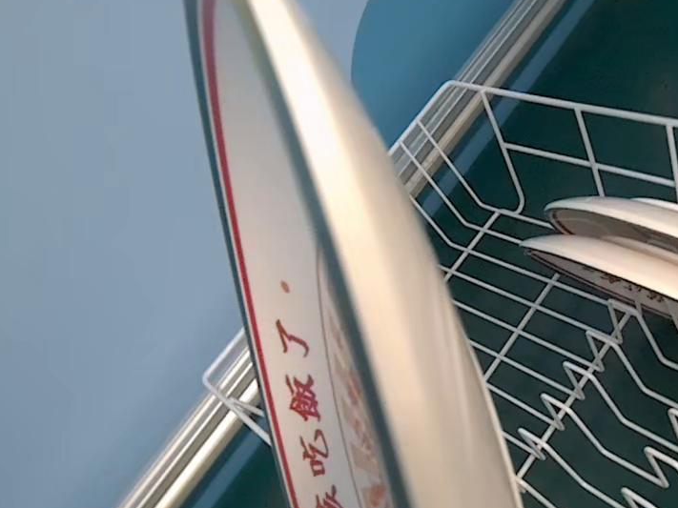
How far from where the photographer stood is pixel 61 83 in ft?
1.733

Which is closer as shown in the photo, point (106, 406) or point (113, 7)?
point (113, 7)

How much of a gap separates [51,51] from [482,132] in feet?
1.273

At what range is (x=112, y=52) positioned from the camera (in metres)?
0.540

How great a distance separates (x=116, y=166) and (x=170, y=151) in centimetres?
3.8

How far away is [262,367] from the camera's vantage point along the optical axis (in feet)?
0.687

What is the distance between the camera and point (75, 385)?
0.568m

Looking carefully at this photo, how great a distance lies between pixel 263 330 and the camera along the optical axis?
20.0 centimetres

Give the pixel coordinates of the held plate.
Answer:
(359, 374)

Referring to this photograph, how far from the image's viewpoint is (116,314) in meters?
0.573

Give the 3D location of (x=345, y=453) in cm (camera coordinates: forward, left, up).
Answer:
(18.0, -0.3, -5.2)

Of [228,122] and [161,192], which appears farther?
[161,192]

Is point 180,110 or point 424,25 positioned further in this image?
point 424,25

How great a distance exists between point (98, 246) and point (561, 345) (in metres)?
0.352

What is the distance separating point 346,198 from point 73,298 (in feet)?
1.711

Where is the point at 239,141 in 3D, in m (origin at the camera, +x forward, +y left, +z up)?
(0.157, 0.018, 0.021)

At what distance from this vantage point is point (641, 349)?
0.437 meters

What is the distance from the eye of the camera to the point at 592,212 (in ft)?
1.051
